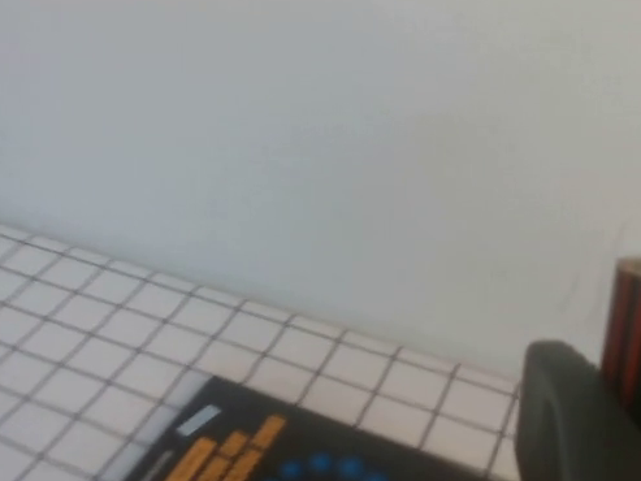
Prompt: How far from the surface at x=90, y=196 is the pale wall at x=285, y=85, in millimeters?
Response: 260 mm

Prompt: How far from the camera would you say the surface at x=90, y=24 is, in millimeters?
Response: 609 mm

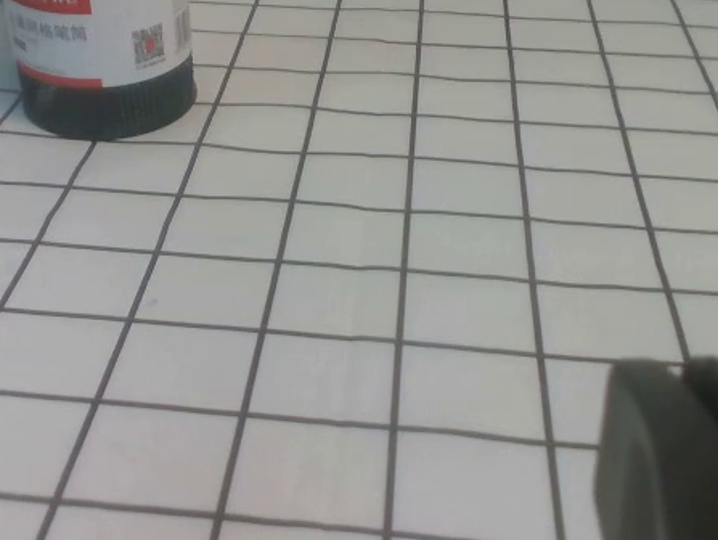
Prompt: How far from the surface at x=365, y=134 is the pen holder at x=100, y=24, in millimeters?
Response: 126 mm

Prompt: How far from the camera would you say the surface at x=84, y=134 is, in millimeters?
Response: 431 mm

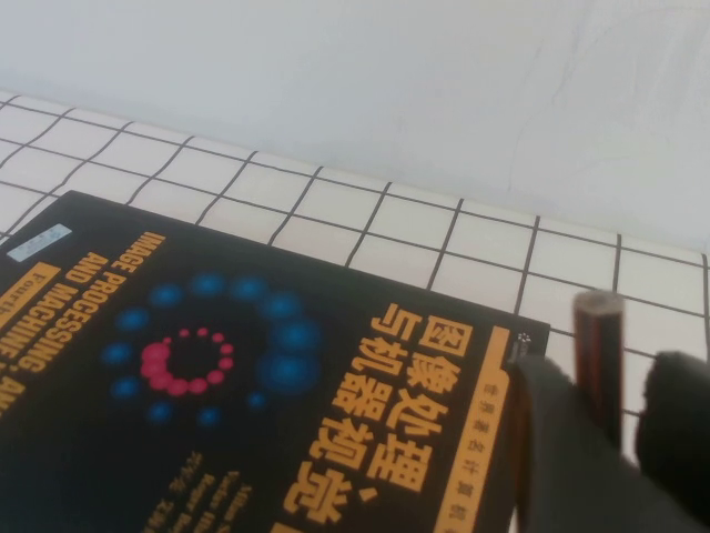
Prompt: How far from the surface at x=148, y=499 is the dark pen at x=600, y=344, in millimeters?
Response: 190 mm

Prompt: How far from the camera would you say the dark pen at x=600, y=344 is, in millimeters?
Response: 95 mm

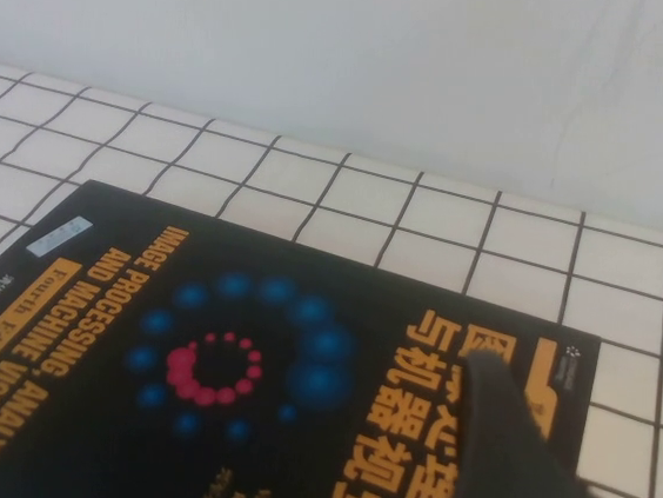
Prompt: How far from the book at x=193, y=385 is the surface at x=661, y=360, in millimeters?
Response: 215 mm

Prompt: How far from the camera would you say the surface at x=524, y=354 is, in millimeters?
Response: 293 mm

